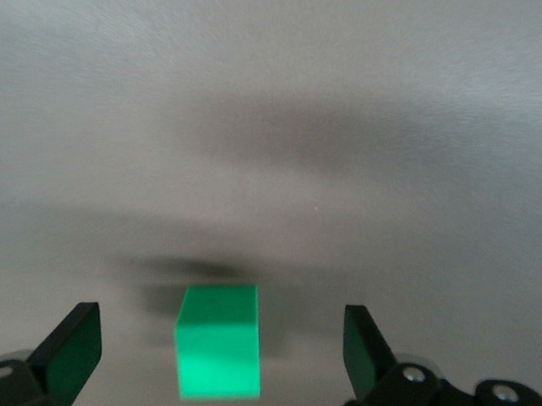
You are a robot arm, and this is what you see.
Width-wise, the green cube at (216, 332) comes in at 3 centimetres.
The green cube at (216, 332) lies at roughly 15 centimetres from the camera.
